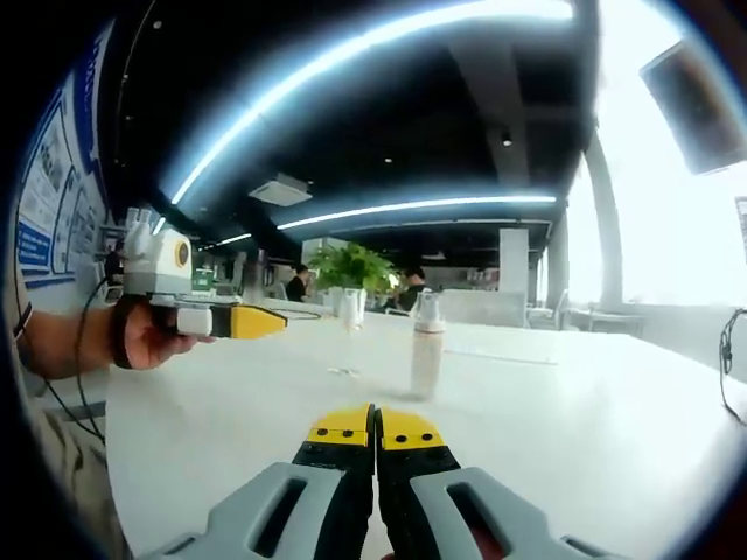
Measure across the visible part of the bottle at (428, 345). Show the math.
Physical size ≈ 3.5 cm
Edge pixels: (414, 345), (443, 347)
Size in pixels = √((443 − 414)² + (347 − 345)²) = 29 px
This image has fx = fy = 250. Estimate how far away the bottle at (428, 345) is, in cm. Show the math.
Distance = focal length × physical size ÷ size in pixels = 250 × 3.5 ÷ 29 = 30.2 cm
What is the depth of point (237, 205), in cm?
422.5
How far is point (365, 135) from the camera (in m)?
2.579
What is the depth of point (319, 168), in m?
3.288
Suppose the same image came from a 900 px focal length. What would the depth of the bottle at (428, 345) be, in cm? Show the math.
Distance = focal length × physical size ÷ size in pixels = 900 × 3.5 ÷ 29 = 108.6 cm
